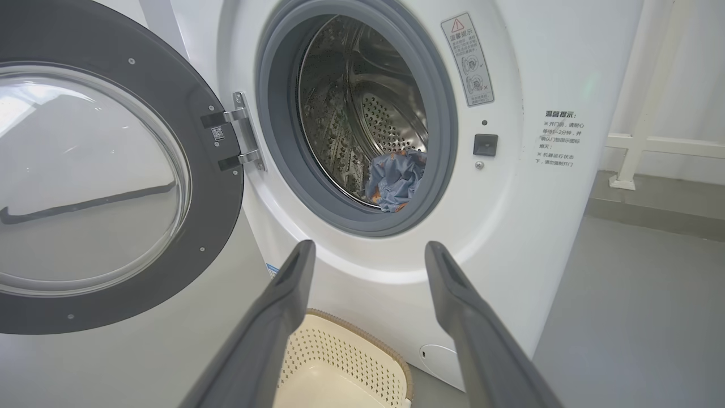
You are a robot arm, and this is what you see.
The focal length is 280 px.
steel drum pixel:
x=362, y=113
